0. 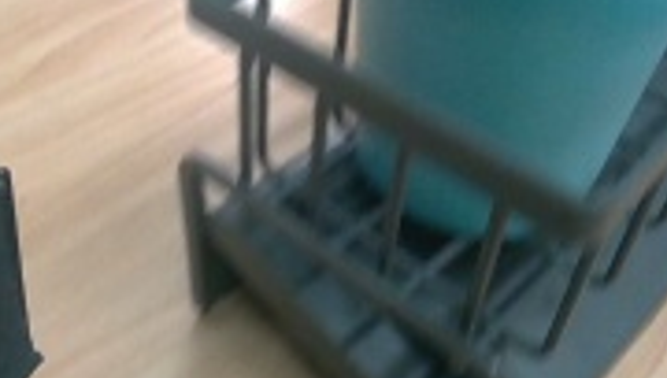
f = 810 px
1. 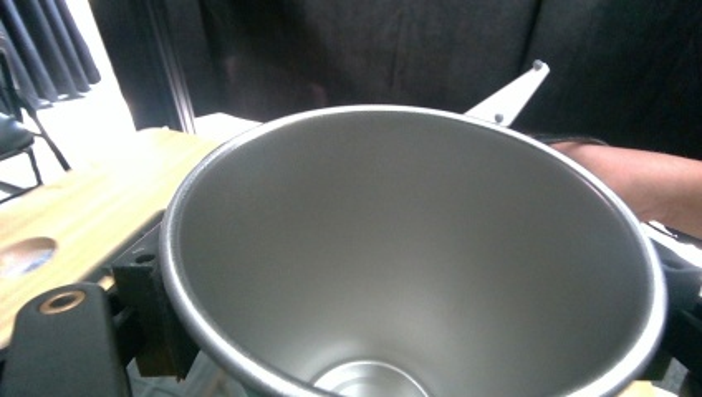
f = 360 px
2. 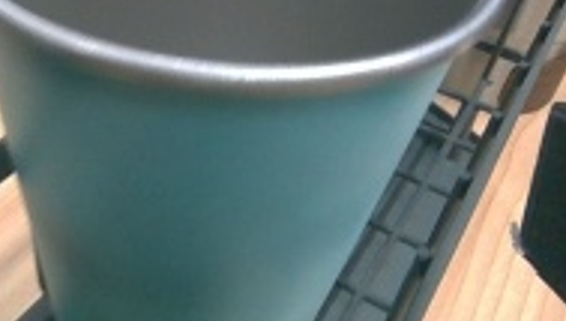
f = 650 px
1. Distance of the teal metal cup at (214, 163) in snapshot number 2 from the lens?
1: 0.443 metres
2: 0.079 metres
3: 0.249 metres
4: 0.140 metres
2
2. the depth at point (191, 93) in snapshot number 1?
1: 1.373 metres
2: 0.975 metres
1
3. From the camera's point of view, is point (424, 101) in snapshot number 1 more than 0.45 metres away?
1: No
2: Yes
2
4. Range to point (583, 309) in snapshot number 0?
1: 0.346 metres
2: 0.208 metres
2
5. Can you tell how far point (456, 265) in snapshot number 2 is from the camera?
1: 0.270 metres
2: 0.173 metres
1
